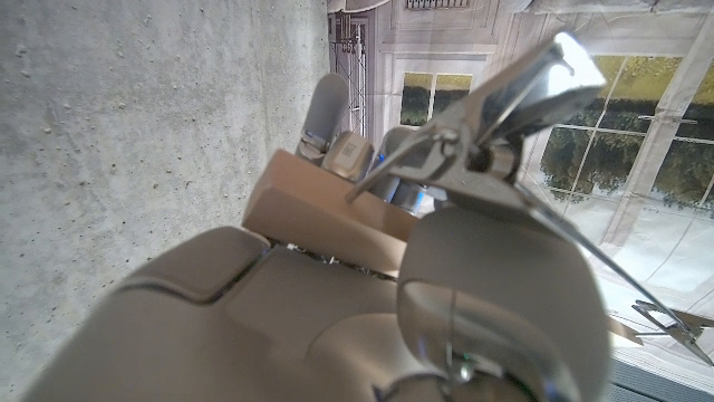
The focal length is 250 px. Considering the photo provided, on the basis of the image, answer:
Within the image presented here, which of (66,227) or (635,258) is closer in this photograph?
(66,227)

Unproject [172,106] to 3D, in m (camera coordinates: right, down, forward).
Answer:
(-0.309, -0.156, 0.406)

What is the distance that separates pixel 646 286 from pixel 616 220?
176mm

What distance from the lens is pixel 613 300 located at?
0.632 metres

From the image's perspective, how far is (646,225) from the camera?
1.697ft

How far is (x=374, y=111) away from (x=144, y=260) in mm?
600

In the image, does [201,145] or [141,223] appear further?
[201,145]

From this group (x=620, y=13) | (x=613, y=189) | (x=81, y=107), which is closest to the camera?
(x=81, y=107)

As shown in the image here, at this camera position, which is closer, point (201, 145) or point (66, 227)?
point (66, 227)

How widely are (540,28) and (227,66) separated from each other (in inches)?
24.92

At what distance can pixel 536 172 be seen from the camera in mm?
598

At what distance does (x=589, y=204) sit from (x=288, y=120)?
76.4 centimetres

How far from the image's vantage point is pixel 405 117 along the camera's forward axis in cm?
68.7

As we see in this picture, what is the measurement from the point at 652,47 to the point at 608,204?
277mm

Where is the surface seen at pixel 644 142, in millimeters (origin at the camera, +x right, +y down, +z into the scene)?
(566, -124, 497)

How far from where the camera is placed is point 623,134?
508mm

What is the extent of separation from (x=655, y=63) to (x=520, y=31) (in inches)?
9.38

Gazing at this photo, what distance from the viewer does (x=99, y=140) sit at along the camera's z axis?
0.330 m

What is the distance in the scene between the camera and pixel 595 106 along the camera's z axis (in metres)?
0.513

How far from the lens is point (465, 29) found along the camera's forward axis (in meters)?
0.551

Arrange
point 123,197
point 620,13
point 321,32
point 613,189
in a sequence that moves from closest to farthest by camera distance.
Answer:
point 123,197 < point 620,13 < point 613,189 < point 321,32

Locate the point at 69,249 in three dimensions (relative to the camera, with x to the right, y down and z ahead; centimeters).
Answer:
(-38.4, 4.9, 32.7)

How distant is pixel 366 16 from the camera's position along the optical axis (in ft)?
1.940
